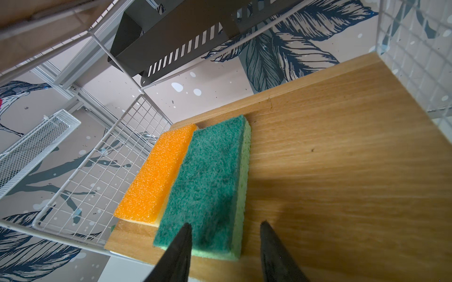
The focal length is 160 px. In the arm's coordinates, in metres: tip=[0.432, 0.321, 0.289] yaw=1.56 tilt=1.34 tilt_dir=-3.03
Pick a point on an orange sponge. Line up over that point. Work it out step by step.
Orange sponge: pixel (142, 206)
Going straight down, the gripper lands at: (227, 232)
Error right in the picture ~ -0.096 m
Error up in the picture ~ 0.041 m
Picture right, in the arm's axes = (cos(yaw), sin(yaw)) = (cos(1.56), sin(1.56)) = (0.011, 1.000)
Picture up, in the arm's axes = (-sin(yaw), cos(yaw)) = (-1.000, 0.011)
Move = error right * picture right + error up * picture up = -0.096 * (0.011, 1.000) + 0.041 * (-1.000, 0.011) = (-0.042, -0.096) m
New position = tip + move = (0.432, 0.321) + (-0.042, -0.096) = (0.390, 0.225) m
Distance to move = sqrt((-0.042)**2 + (-0.096)**2) = 0.105 m
Lined up before moving (within 0.02 m)? 0.105 >= 0.02, so no
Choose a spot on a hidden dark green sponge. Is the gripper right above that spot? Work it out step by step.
Hidden dark green sponge: pixel (206, 202)
Going straight down, the gripper lands at: (227, 232)
Error right in the picture ~ -0.017 m
Error up in the picture ~ 0.023 m
Picture right, in the arm's axes = (cos(yaw), sin(yaw)) = (cos(1.56), sin(1.56)) = (0.011, 1.000)
Picture up, in the arm's axes = (-sin(yaw), cos(yaw)) = (-1.000, 0.011)
Move = error right * picture right + error up * picture up = -0.017 * (0.011, 1.000) + 0.023 * (-1.000, 0.011) = (-0.023, -0.017) m
New position = tip + move = (0.432, 0.321) + (-0.023, -0.017) = (0.409, 0.304) m
Distance to move = sqrt((-0.023)**2 + (-0.017)**2) = 0.029 m
Lined up (within 0.02 m)? 0.029 >= 0.02, so no
